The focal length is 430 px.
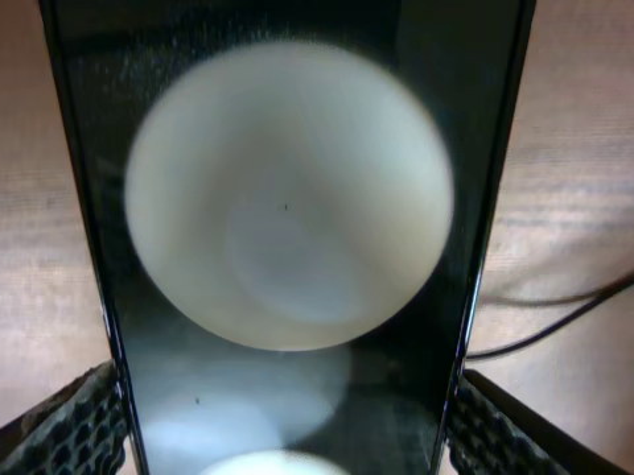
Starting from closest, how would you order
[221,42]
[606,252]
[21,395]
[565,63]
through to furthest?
[221,42] < [565,63] < [606,252] < [21,395]

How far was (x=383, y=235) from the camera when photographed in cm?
7.7

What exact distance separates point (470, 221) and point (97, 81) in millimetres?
69

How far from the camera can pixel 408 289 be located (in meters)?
0.083

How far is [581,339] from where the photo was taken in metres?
0.286

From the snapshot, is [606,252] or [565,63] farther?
[606,252]

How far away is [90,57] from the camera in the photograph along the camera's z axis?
2.58 inches

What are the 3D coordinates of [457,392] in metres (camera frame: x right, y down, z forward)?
(0.031, 0.034, 0.095)

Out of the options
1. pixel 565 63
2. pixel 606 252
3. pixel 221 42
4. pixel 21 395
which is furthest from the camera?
pixel 21 395

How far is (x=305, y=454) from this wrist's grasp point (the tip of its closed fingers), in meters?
0.017

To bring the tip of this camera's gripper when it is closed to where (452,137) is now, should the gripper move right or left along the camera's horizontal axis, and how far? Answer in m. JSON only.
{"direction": "right", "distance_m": 0.028}

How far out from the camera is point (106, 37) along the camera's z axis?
0.065 metres

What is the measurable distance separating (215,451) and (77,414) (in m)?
0.036

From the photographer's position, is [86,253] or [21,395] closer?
[86,253]

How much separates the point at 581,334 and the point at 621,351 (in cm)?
3.7

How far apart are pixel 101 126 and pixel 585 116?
0.216 m

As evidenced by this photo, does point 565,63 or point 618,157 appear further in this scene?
point 618,157

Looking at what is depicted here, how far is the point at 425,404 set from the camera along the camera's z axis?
95 millimetres

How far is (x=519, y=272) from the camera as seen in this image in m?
0.253

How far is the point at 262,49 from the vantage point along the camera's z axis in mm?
66

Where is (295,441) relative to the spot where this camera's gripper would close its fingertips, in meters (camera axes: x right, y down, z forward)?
(0.001, 0.012, 0.001)

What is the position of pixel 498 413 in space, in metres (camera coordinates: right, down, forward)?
(0.032, 0.031, 0.077)

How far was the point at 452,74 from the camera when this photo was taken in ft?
0.227

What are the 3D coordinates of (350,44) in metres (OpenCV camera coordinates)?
(0.005, -0.030, 0.066)

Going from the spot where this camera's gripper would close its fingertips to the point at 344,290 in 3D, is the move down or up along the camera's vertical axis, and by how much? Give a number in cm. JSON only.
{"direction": "up", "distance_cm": 2.4}
